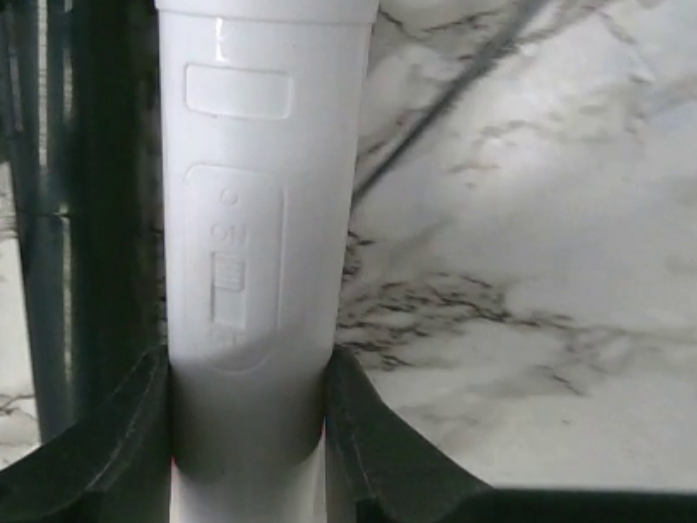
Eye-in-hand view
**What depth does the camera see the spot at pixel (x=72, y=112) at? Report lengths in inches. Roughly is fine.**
Roughly 6 inches.

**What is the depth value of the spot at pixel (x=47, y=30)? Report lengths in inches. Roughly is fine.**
6 inches, roughly.

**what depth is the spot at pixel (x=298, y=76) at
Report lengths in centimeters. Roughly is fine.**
It's 10 centimeters away.

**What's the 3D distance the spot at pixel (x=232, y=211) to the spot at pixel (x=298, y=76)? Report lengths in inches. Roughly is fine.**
Approximately 1 inch.

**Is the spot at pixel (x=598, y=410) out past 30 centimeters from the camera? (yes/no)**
No.

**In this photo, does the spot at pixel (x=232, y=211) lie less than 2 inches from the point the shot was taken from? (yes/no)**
No.

